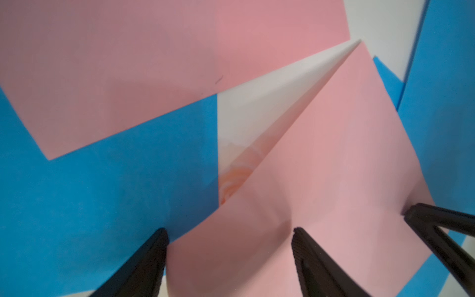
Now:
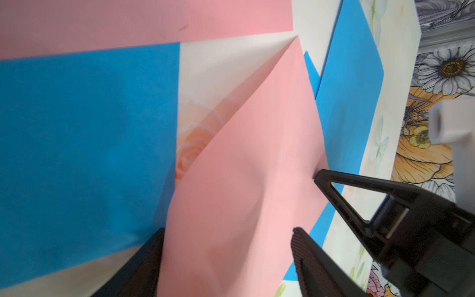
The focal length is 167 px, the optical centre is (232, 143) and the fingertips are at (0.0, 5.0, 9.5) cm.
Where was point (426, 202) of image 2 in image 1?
out of view
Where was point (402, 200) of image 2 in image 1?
out of view
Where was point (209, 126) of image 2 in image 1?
[250, 163]
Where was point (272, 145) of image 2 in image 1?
[328, 176]
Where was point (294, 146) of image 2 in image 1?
[362, 175]
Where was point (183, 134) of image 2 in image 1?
[224, 174]
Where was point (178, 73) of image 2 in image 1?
[217, 121]
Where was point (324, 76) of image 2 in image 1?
[410, 82]
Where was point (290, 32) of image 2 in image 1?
[348, 42]
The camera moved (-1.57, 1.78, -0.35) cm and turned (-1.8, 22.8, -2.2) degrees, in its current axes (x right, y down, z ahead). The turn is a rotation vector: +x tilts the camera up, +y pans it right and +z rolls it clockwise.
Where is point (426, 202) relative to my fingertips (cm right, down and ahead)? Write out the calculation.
Same point in image 1: out of view, so can't triangulate
Depth by eye: about 13.2 cm
Right of the camera: about 15.4 cm
Down from the camera: about 4.3 cm
From the fingertips = (right, down, depth) - fingertips = (15.4, 4.3, 13.2) - (0.0, 5.0, 9.5) = (15.4, -0.7, 3.7) cm
If I closed now, would that point be between the fingertips? no
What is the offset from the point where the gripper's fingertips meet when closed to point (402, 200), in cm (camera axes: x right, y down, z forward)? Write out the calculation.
Same point in image 1: out of view, so can't triangulate
Depth by eye: about 14.2 cm
Right of the camera: about 14.5 cm
Down from the camera: about 4.6 cm
From the fingertips = (right, down, depth) - fingertips = (14.5, 4.6, 14.2) - (0.0, 5.0, 9.5) = (14.5, -0.4, 4.7) cm
If I closed now, would that point be between the fingertips? no
